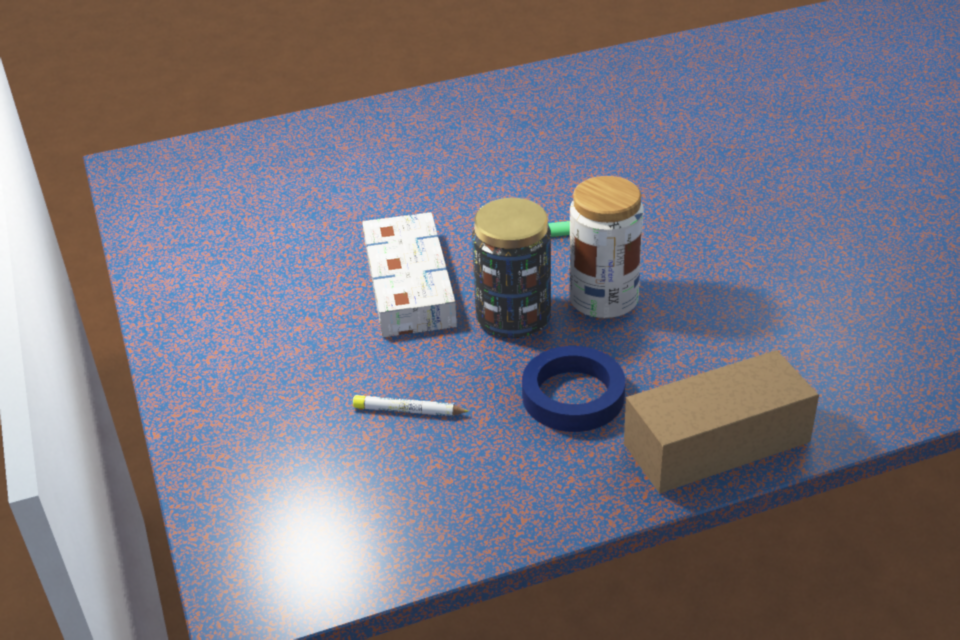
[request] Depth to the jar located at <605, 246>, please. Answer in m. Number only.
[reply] 1.33
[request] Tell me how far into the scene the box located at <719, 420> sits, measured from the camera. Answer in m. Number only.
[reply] 1.17
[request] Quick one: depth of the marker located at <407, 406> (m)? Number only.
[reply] 1.28
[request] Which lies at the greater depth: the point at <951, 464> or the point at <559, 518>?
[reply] point at <951, 464>
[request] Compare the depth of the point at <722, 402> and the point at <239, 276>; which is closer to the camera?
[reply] point at <722, 402>
